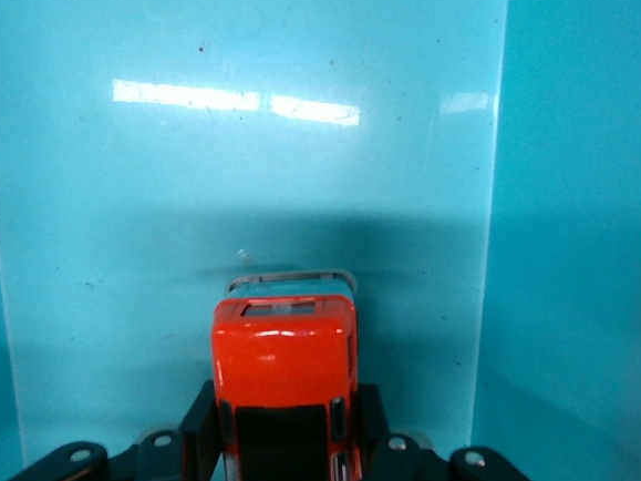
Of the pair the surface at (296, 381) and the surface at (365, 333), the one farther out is the surface at (365, 333).
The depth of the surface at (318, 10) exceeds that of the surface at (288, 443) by 0.038 meters.
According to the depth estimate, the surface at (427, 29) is 0.175 meters from the camera.
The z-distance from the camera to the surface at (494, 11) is 0.175 meters.
